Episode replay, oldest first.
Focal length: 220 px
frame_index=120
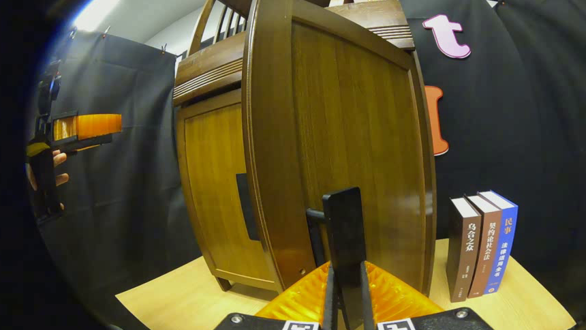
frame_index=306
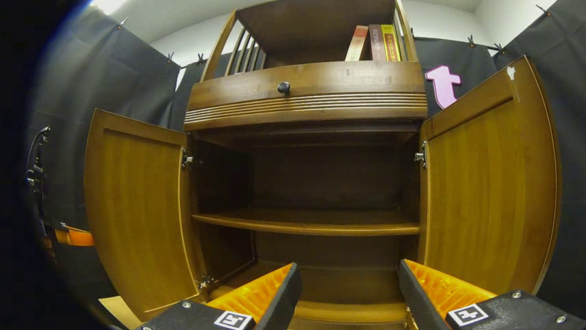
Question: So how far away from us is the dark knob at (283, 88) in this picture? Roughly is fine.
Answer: Approximately 17 in.

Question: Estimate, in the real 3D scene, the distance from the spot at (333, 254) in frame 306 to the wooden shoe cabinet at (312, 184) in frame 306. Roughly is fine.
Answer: Approximately 12 in.

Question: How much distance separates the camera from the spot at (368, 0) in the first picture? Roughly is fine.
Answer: Approximately 17 in.

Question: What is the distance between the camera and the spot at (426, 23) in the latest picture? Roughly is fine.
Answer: Approximately 55 in.

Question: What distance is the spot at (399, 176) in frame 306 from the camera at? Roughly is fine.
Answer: Approximately 27 in.

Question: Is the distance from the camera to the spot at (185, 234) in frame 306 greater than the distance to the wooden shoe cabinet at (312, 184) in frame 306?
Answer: No.

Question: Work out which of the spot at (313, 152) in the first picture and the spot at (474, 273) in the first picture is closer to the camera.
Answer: The spot at (313, 152) in the first picture.

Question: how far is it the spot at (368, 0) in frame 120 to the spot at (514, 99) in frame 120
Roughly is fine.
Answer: Approximately 29 in.

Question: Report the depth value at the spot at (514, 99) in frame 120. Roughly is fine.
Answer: Approximately 20 in.

